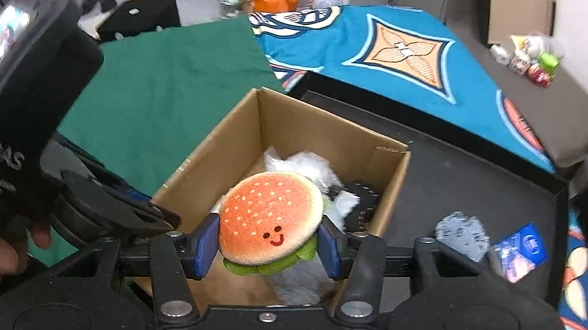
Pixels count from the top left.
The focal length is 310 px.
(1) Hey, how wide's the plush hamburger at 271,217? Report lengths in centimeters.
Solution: roughly 4.3 centimeters
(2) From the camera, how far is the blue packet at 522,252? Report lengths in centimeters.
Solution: Approximately 22.6 centimeters.
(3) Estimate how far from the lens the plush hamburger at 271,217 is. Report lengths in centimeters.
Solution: About 12.3 centimeters.
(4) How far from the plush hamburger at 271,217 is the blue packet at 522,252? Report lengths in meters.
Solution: About 0.298 meters apart.
